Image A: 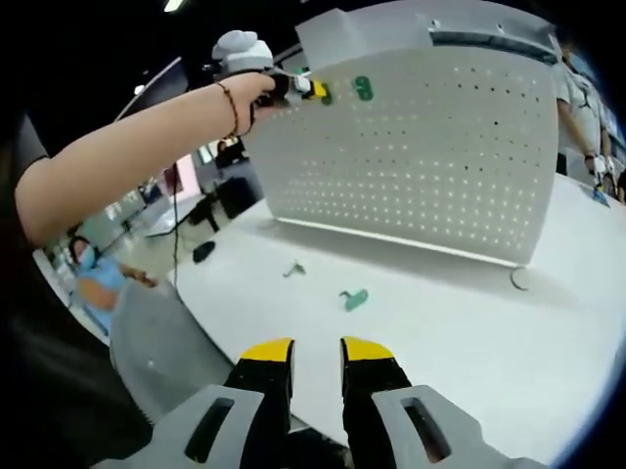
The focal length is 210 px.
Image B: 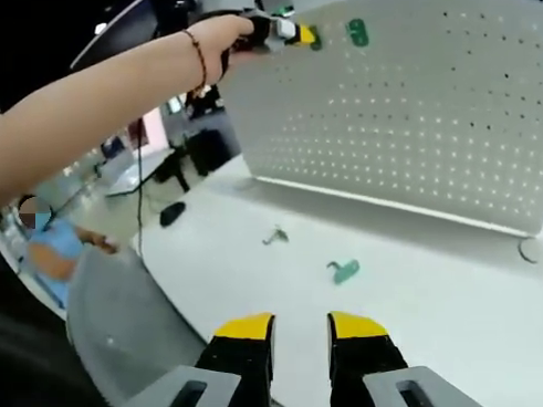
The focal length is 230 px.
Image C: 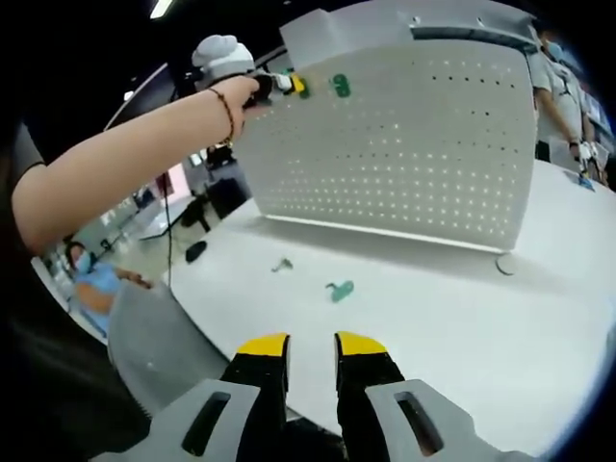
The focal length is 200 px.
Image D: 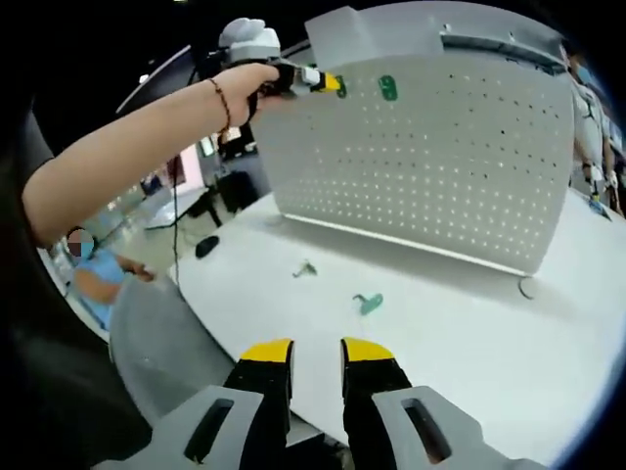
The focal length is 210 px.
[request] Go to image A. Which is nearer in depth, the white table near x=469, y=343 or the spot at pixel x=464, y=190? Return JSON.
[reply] {"value": "white table near x=469, y=343"}
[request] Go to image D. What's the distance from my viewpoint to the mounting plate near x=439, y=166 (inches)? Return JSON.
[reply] {"value_in": 11}
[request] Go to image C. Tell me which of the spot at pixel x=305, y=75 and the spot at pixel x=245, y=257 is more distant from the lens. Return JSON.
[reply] {"value": "spot at pixel x=245, y=257"}
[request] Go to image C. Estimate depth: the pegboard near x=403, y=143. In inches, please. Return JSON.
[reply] {"value_in": 11}
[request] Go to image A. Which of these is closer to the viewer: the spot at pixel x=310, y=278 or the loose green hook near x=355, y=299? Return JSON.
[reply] {"value": "loose green hook near x=355, y=299"}
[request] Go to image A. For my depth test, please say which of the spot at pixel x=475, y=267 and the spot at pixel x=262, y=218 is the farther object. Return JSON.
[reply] {"value": "spot at pixel x=262, y=218"}
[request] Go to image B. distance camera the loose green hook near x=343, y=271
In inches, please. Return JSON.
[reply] {"value_in": 12}
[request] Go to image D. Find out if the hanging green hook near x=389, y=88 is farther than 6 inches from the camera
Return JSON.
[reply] {"value": true}
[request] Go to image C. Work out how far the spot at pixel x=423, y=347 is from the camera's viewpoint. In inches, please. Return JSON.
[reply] {"value_in": 9}
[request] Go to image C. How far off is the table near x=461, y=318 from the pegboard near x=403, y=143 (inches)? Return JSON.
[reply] {"value_in": 11}
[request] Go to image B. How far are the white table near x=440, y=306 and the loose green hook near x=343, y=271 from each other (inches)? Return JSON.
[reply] {"value_in": 6}
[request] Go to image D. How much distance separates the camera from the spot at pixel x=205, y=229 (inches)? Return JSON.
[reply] {"value_in": 104}
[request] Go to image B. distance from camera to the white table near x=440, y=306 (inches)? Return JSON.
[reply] {"value_in": 9}
